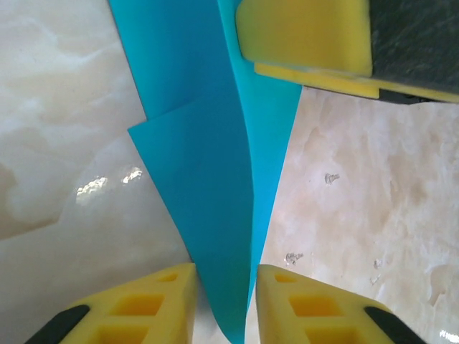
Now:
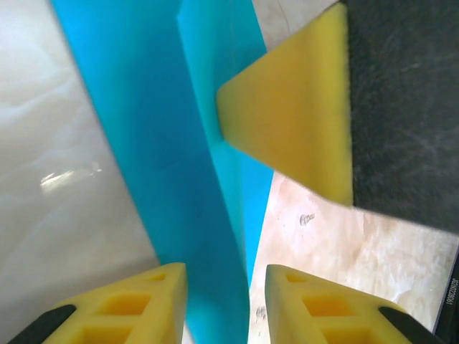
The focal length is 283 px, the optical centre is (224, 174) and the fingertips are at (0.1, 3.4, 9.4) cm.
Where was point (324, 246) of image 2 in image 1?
[350, 206]
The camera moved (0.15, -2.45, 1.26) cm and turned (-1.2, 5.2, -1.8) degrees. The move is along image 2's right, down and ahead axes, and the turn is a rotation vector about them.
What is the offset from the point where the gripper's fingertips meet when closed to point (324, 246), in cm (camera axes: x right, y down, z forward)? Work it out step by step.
Match in image 1: (350, 206)
Lens distortion: small
Corrected for the turn = (350, 206) rotated by (1.2, -5.2, 1.8) degrees = (319, 202)
Parallax in y = 202 − 246 = -44 px
Pixels from centre = 202 − 174 = 28 px
Depth = (focal length × move down − pixels from centre × move ahead) ÷ parallax = (283 × (-2.45) − 28 × 1.26) ÷ (-44) = (-693.35 − 35.28) ÷ (-44) = -728.63 ÷ (-44) = 16.6 cm
Right of the camera = (x − centre x) × depth ÷ focal length = (324 − 224) × 16.6 ÷ 283 = 5.9 cm
Down from the camera = (y − centre y) × depth ÷ focal length = (246 − 174) × 16.6 ÷ 283 = 4.2 cm
From the fingertips = (right, down, depth) − fingertips = (5.9, 4.2, 16.6) − (0.1, 3.4, 9.4) = (5.8, 0.8, 7.2) cm
Between the fingers? no
